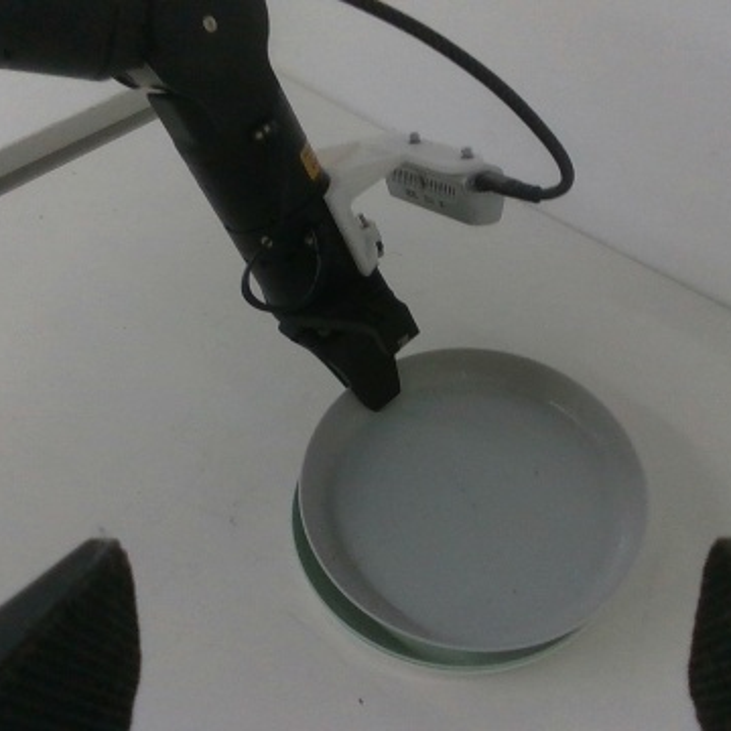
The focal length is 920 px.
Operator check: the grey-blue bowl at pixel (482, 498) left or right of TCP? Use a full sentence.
The grey-blue bowl at pixel (482, 498) lies to the gripper's right.
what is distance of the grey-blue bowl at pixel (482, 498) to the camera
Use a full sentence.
The grey-blue bowl at pixel (482, 498) sits 54.2cm from the camera.
